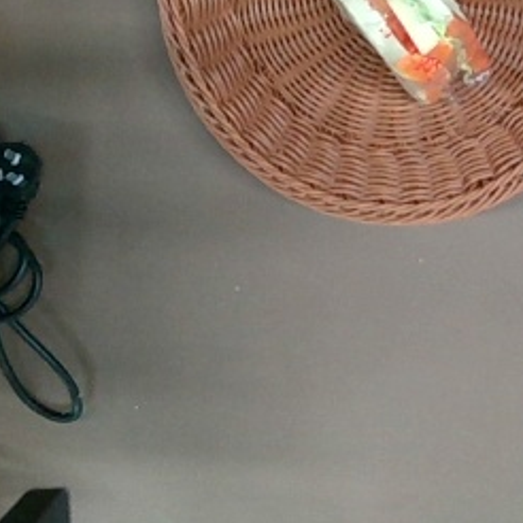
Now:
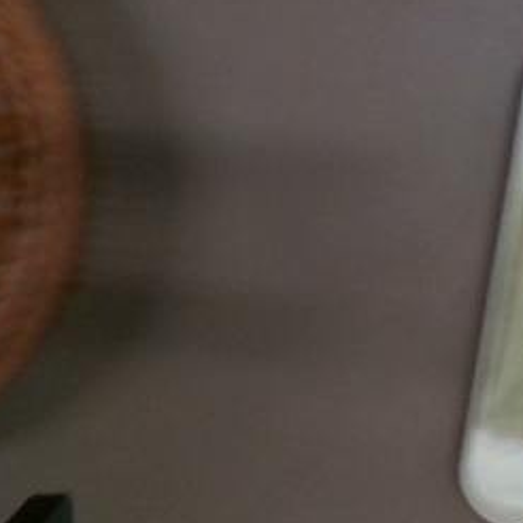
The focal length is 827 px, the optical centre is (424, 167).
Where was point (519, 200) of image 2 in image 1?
out of view
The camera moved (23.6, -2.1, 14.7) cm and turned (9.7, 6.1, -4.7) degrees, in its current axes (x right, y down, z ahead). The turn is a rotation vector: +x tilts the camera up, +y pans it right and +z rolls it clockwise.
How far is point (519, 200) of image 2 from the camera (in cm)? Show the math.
Match in image 1: out of view, so can't triangulate
Depth ≈ 43.1 cm
